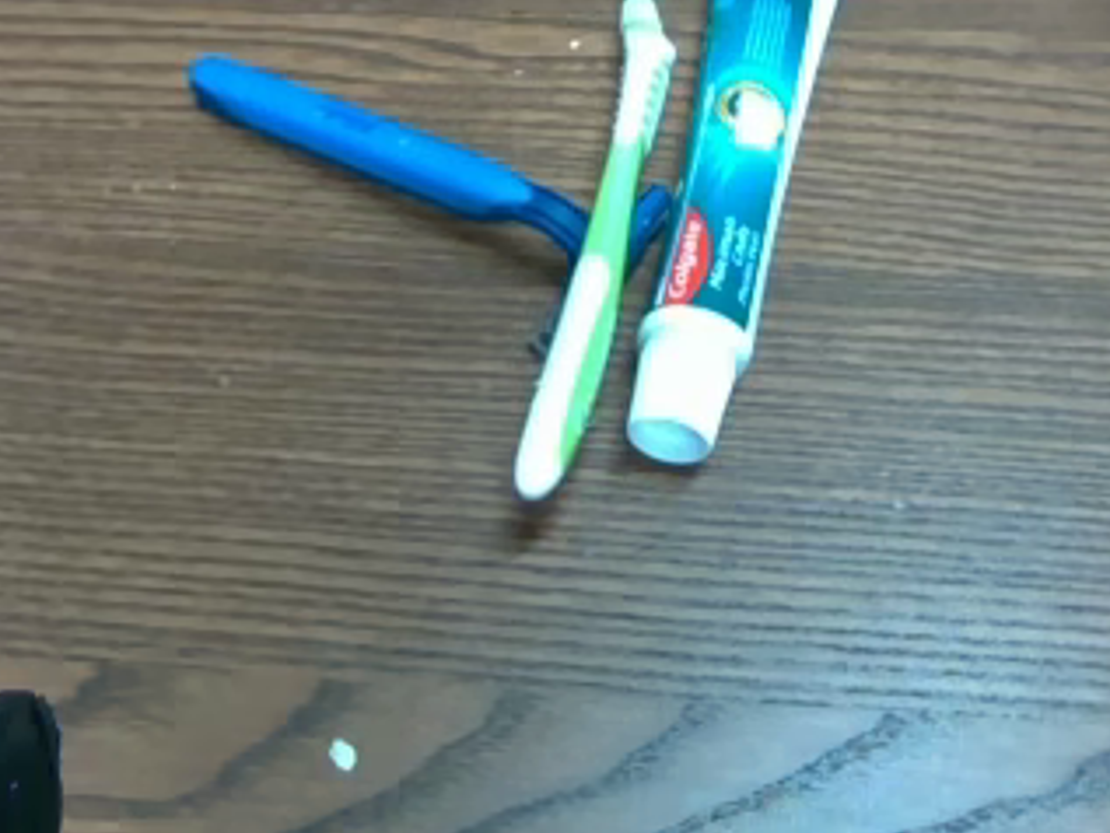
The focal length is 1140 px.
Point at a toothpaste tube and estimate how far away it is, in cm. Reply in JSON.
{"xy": [775, 1], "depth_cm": 25.8}
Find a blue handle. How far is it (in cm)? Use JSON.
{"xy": [267, 103], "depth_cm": 24.5}
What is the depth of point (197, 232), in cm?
24.2
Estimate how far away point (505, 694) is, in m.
0.19
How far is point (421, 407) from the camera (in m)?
0.22
